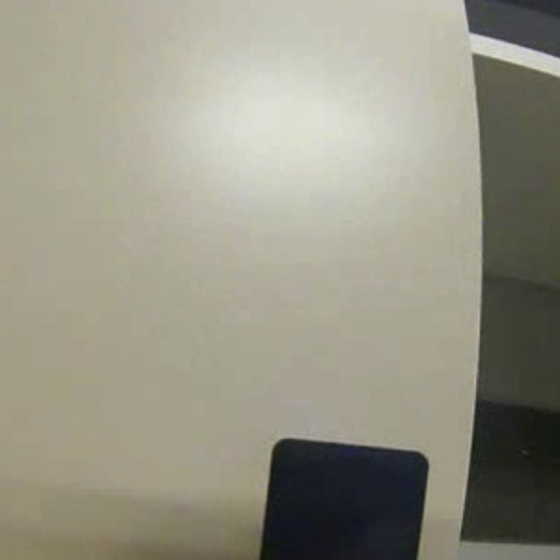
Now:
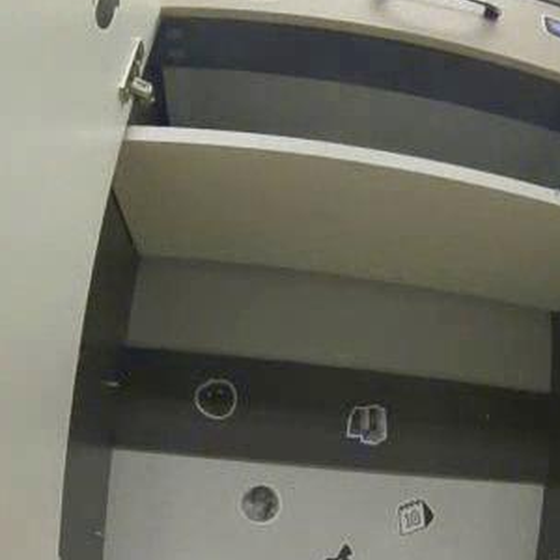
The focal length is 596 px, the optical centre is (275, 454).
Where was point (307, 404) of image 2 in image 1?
hidden
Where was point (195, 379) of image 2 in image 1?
hidden
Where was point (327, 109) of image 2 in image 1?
hidden
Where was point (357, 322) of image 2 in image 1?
hidden
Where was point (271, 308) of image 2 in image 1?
hidden
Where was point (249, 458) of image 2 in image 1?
hidden
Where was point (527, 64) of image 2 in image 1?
out of view
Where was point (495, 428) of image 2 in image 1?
[536, 464]
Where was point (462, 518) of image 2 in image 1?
out of view
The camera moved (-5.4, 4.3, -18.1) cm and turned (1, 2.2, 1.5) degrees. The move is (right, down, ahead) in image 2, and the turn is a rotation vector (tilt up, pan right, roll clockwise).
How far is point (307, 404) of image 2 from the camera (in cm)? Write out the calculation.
In image 1: hidden, so can't triangulate
Estimated depth ≈ 59.6 cm
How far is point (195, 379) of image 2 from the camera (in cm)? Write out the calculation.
In image 1: hidden, so can't triangulate
Estimated depth ≈ 58.5 cm
